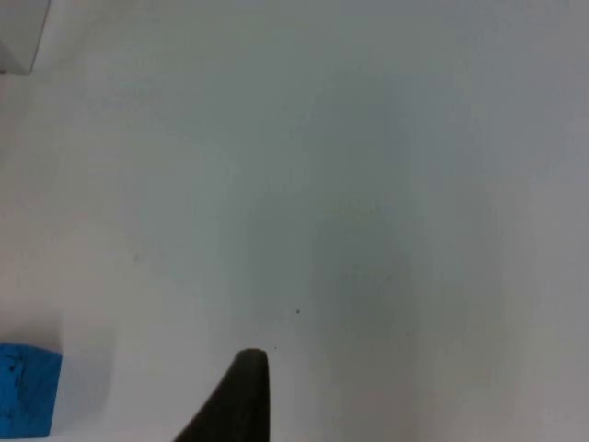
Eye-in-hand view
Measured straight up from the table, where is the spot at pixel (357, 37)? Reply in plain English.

Its height is 0.0 cm.

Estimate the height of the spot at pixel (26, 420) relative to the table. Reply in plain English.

It's 3.3 cm up.

